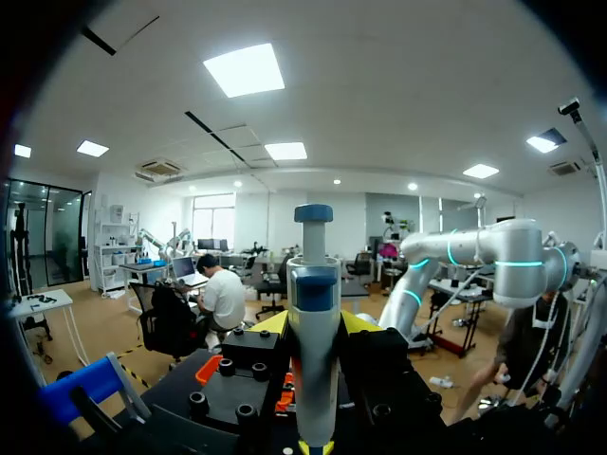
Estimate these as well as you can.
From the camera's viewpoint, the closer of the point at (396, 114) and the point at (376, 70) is the point at (376, 70).
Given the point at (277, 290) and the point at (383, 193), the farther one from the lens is the point at (383, 193).
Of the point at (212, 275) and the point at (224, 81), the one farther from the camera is the point at (212, 275).
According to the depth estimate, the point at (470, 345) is 158cm from the camera.
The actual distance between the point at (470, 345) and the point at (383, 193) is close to 448cm.
